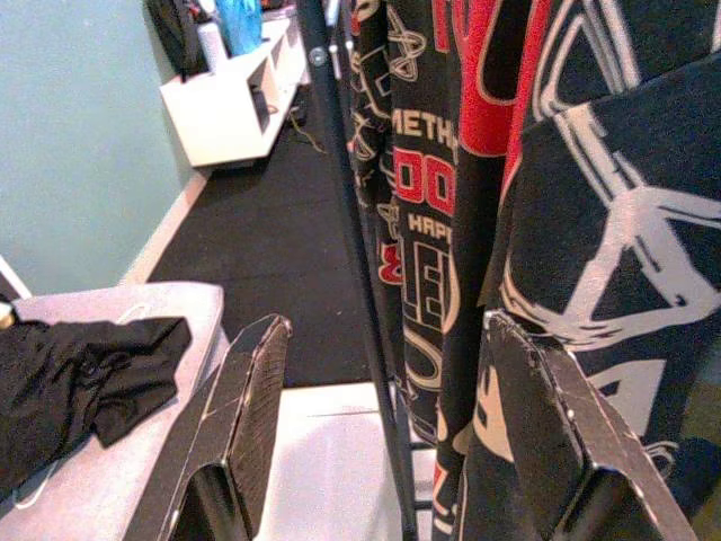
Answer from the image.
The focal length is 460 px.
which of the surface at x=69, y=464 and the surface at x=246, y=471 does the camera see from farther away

The farther one is the surface at x=69, y=464.

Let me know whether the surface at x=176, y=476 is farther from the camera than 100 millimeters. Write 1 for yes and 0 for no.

0

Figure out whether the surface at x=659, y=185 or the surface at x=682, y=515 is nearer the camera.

Closer: the surface at x=682, y=515

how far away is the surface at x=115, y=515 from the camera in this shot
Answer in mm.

Approximately 601 millimeters.

